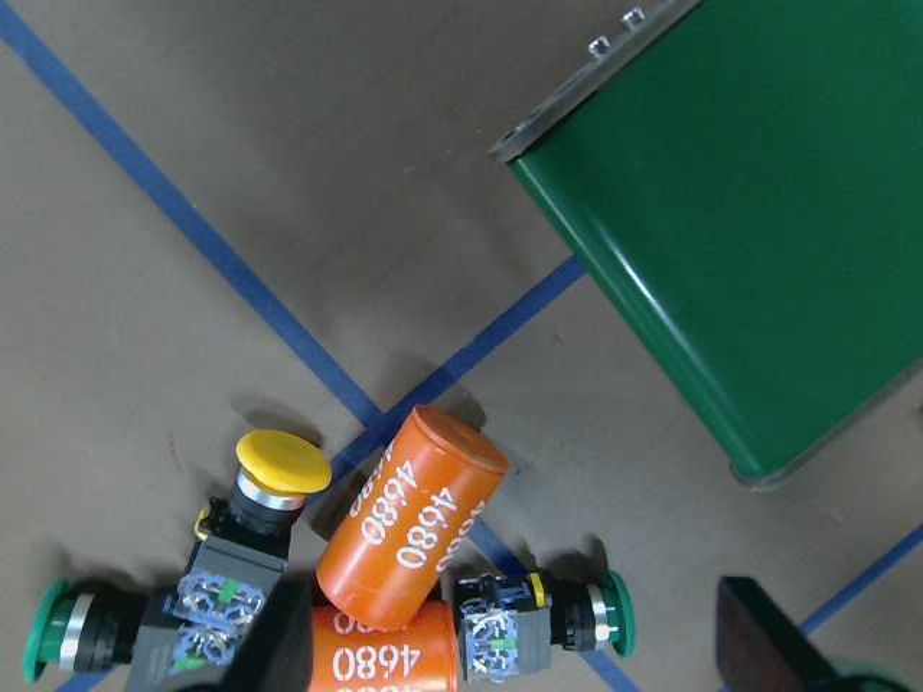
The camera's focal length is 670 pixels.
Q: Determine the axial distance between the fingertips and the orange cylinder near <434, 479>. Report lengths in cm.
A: 7.8 cm forward.
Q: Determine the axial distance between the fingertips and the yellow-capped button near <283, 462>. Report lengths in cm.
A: 10.0 cm forward.
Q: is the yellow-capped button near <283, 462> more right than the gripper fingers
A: no
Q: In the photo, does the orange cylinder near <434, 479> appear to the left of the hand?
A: yes
